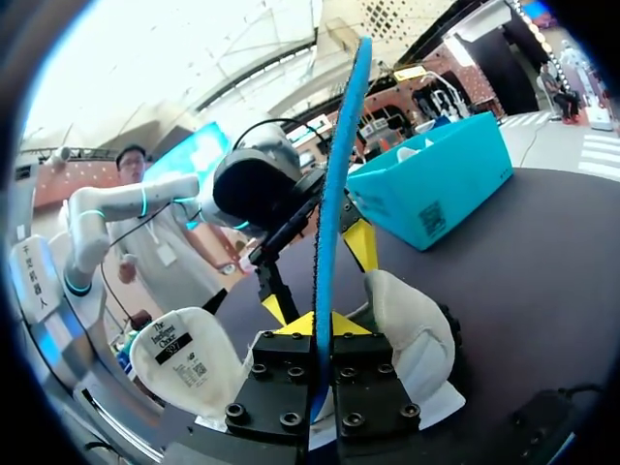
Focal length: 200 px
1. Please report the distance between the lens and the shoe near 413,329. Answer in cm. Round it. Digits only.
9
2. What distance is the insole near 339,183 from the camera at (cm)? Round it. Digits only.
6
3. Work out how far point 307,352 is from the camera's viewpoint. Answer in cm. Round it. Digits only.
6
